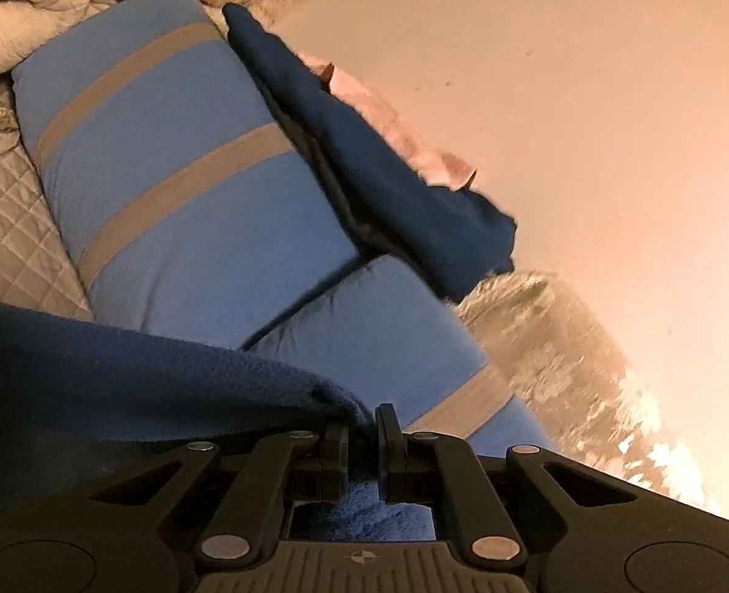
Which is more close to camera, pixel 653,61 or pixel 7,218?
pixel 7,218

How far is pixel 277,478 from me, looking through this camera (m)? Just the number.
0.074

Between pixel 125,87 and pixel 521,175, how much farther out is the latter (m)? Just the number.
0.238

Distance of pixel 55,210 from the lens (m)? Just the number.
0.521

Estimate how far from the lens pixel 564,324 is. Report lengths in m. Just the number.
0.548

What is the distance between pixel 521,175 and pixel 7,218, measured point to point (m)? Just the number.
0.799

